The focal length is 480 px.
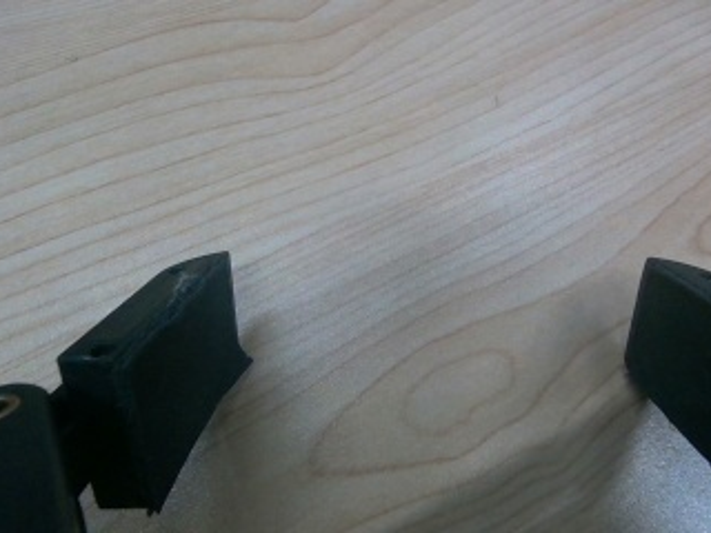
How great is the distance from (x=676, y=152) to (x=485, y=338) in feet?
0.245

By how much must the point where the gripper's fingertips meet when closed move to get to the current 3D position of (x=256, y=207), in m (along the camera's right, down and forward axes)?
(-0.042, -0.021, 0.005)

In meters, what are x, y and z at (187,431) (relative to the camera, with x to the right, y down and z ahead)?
(-0.025, 0.025, 0.074)

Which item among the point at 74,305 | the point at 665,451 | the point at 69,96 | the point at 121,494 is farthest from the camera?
the point at 69,96

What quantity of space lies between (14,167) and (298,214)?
74 millimetres

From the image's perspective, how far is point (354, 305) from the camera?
0.343 feet

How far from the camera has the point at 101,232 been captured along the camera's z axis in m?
0.116

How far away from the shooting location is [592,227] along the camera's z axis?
110 mm

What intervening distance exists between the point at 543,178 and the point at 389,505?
0.271ft

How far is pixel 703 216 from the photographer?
0.110m

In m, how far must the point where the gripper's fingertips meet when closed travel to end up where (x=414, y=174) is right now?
0.031

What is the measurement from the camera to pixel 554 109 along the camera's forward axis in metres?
0.127

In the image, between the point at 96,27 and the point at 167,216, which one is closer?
the point at 167,216

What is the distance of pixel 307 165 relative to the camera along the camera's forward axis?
12.2 cm

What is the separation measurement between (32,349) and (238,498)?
54mm

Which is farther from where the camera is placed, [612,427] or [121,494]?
[612,427]

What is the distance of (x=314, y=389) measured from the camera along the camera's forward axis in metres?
0.097

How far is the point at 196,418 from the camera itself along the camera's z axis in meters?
0.076

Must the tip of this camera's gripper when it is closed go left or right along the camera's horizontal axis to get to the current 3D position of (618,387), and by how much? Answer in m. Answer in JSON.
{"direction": "right", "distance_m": 0.035}

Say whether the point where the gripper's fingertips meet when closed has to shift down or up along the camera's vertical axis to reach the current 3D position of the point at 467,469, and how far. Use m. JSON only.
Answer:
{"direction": "down", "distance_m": 0.031}

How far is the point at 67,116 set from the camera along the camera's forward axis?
13.3cm

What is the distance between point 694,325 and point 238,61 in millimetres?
130

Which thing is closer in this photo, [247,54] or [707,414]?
[707,414]

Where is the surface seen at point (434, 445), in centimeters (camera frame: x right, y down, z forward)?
(1.5, 3.4, 9.1)

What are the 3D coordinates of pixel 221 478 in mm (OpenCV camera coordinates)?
(-25, 39, 90)

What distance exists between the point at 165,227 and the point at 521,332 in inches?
3.31

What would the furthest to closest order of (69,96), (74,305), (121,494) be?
1. (69,96)
2. (74,305)
3. (121,494)
